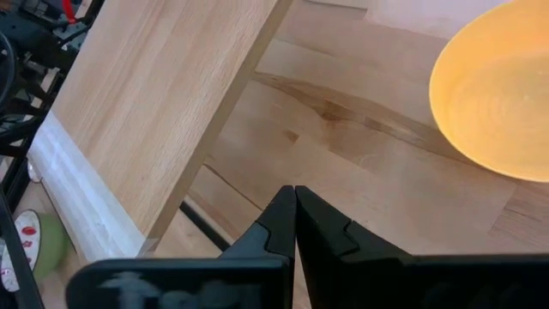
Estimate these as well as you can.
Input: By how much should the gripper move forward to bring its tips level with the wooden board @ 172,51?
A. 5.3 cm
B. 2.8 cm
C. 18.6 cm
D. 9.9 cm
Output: D.
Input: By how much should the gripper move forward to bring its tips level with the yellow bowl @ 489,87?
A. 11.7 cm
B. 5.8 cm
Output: A.
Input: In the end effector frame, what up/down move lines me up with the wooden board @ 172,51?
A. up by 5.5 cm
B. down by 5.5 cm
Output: A.
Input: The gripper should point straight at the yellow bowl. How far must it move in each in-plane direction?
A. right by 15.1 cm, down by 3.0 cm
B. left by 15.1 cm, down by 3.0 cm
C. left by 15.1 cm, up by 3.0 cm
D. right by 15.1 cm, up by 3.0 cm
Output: D.
